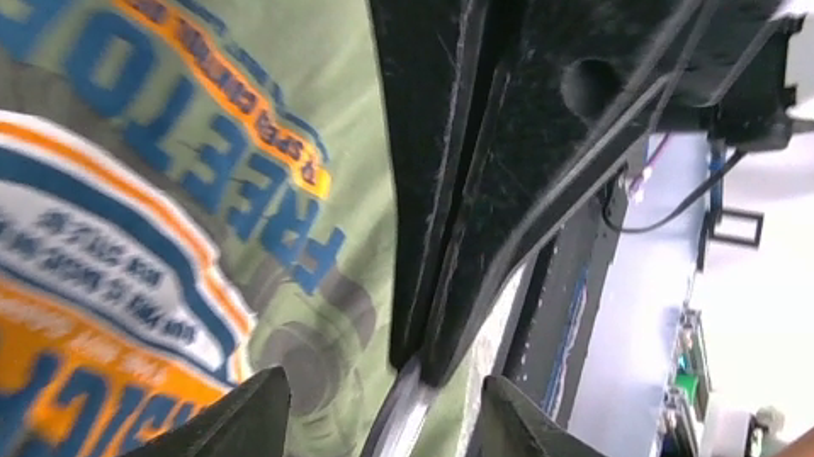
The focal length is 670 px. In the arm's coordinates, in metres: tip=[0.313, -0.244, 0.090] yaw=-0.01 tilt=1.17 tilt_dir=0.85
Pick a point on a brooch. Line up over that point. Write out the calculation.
Brooch: pixel (386, 445)
Going straight down, the gripper lands at: (382, 389)
Error right in the image ≈ -0.013 m
Error up in the image ≈ -0.008 m
Image right, in the arm's axes = (cos(yaw), sin(yaw)) = (cos(-0.01), sin(-0.01)) = (1.000, -0.010)
Image up, in the arm's axes = (-sin(yaw), cos(yaw)) = (0.010, 1.000)
Move = error right × image right + error up × image up = -0.013 × (1.000, -0.010) + (-0.008) × (0.010, 1.000) = (-0.013, -0.008) m
Goal = tip + move = (0.313, -0.244) + (-0.013, -0.008) = (0.300, -0.252) m
Length of the move = √((-0.013)² + (-0.008)²) = 0.015 m
Already lined up (within 0.02 m)? 0.015 < 0.02, so yes
